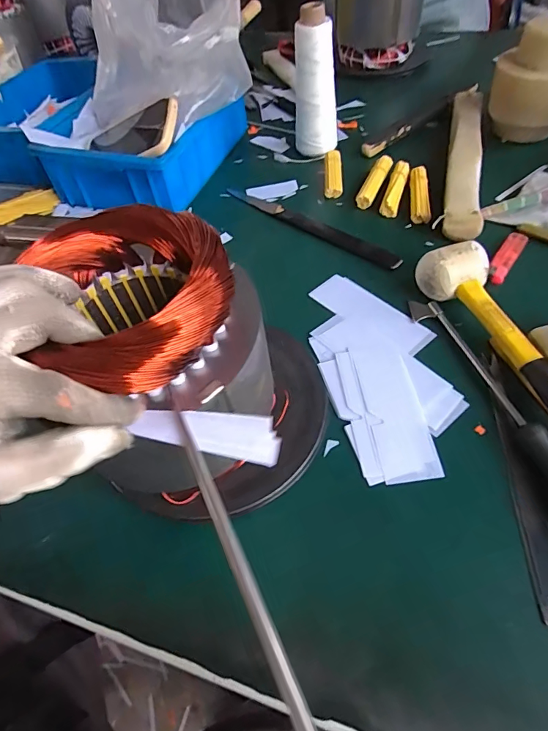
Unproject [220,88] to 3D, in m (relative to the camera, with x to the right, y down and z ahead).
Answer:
(-0.067, -0.350, 0.537)

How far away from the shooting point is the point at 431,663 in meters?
0.254

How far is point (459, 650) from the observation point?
25.6 cm

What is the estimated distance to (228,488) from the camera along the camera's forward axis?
0.324m

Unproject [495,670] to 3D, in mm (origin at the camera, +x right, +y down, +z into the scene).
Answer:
(129, 178, 248)

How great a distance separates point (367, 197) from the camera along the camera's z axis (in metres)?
0.534

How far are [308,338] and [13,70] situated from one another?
0.766 meters

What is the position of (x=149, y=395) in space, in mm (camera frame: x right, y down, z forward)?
(-68, 16, 231)

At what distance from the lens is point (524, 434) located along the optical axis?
0.317 metres

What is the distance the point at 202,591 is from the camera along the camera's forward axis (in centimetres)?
30.4

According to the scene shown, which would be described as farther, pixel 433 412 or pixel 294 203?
pixel 294 203

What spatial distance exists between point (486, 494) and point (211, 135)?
55.3 centimetres

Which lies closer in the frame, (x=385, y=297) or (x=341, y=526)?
(x=341, y=526)

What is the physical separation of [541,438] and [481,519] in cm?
7.4

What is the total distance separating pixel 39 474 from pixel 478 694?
0.268 m

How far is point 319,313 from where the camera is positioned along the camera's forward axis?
1.439ft

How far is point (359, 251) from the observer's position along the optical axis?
491 mm

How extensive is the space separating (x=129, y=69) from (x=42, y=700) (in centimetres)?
67.4

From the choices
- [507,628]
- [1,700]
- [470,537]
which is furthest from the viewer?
[1,700]

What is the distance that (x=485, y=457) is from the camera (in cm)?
32.8

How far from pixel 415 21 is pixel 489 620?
952mm

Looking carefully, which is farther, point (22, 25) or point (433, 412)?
point (22, 25)

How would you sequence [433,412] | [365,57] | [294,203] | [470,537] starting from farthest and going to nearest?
[365,57] → [294,203] → [433,412] → [470,537]
